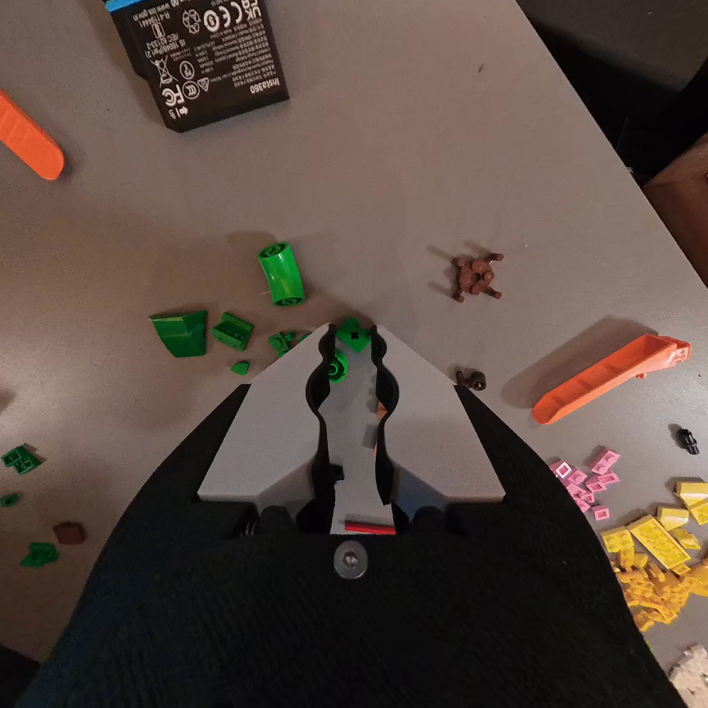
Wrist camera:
Does the camera see the surface at (227,357) at a greater distance than the surface at (346,131)? Return a boolean.
=> true
3 in: is the surface at (647,192) farther than that from the camera? Return a boolean.
=> true
Tell me if the surface at (103,511) is farther away than the surface at (329,261). Return a boolean.
=> true
